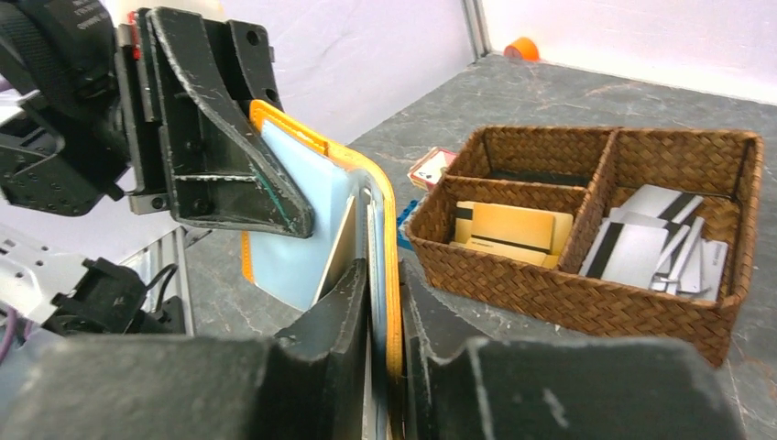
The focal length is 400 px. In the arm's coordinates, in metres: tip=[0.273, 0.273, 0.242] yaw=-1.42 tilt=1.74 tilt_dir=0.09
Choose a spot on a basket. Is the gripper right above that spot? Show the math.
Basket: pixel (694, 160)
Spot straight below the gripper: below the image
Offset right in the image ≈ 0.246 m
Offset up in the image ≈ 0.215 m
Image right, in the arm's axes = (cos(yaw), sin(yaw)) = (cos(-1.42), sin(-1.42)) = (0.150, -0.989)
Image up, in the arm's axes = (-sin(yaw), cos(yaw)) = (0.989, 0.150)
Move = offset right * image right + offset up * image up = 0.246 * (0.150, -0.989) + 0.215 * (0.989, 0.150) = (0.250, -0.211) m
Goal = tip + move = (0.273, 0.273) + (0.250, -0.211) = (0.523, 0.062) m
Distance to move = sqrt(0.250^2 + (-0.211)^2) = 0.327 m
Lined up (within 0.02 m)? 0.327 >= 0.02, so no
